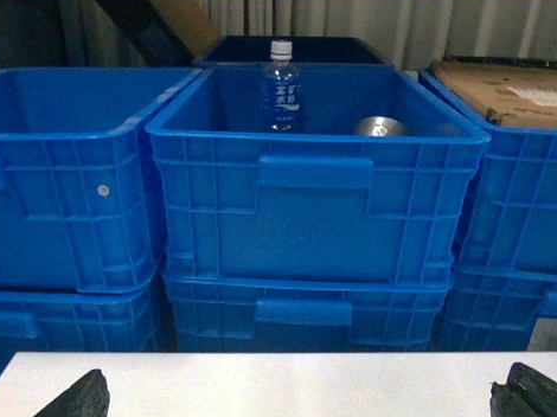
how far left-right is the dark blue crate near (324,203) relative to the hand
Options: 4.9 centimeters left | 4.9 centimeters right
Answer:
4.9 centimeters right
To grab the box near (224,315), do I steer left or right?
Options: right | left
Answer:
left
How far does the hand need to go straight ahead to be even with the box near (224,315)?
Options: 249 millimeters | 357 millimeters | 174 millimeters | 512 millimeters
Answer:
357 millimeters
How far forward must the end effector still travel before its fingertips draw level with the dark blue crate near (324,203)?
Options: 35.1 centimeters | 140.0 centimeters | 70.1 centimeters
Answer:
35.1 centimeters
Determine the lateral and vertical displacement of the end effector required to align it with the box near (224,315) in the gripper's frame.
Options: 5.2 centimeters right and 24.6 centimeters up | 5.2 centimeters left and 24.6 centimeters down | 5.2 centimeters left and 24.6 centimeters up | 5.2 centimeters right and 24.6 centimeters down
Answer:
5.2 centimeters left and 24.6 centimeters down
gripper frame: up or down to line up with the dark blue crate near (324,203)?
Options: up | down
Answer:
down
